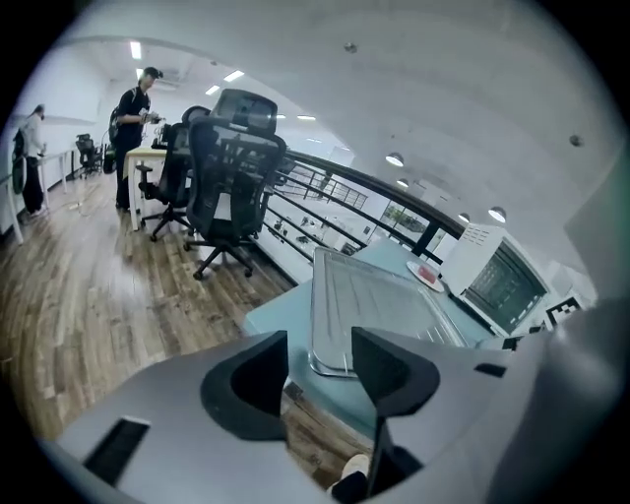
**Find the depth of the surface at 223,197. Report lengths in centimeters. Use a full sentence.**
Along the camera's viewing axis, the surface at 223,197 is 69.6 centimeters out.

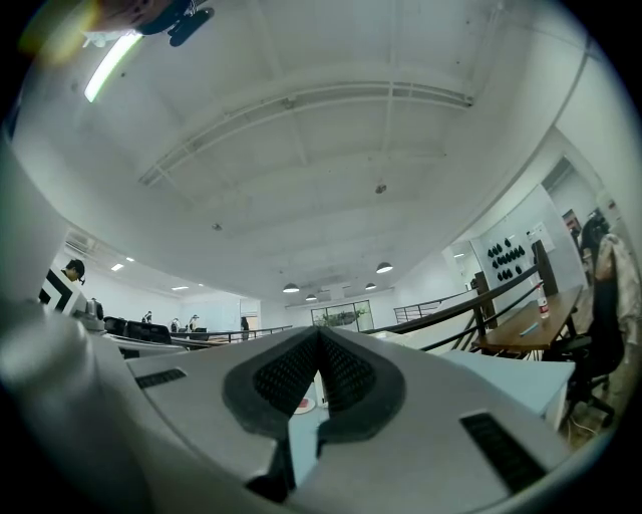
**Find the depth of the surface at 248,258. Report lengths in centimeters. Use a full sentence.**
Along the camera's viewing axis, the surface at 248,258 is 424.0 centimeters out.

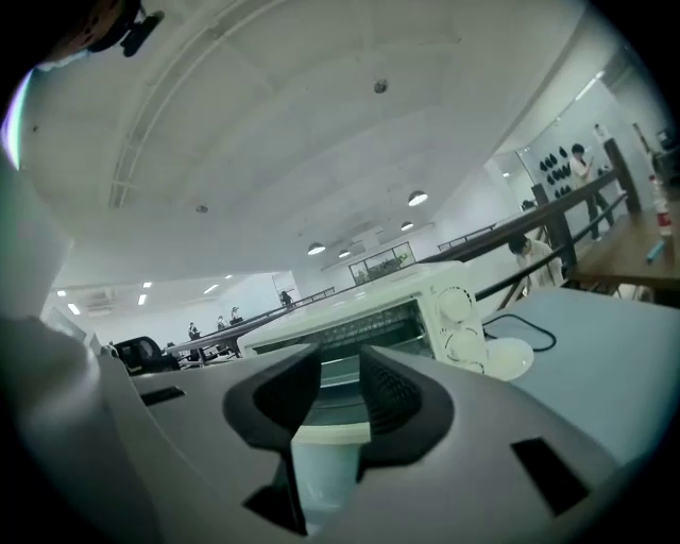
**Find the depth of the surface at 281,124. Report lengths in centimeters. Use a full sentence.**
Along the camera's viewing axis, the surface at 281,124 is 187.1 centimeters out.

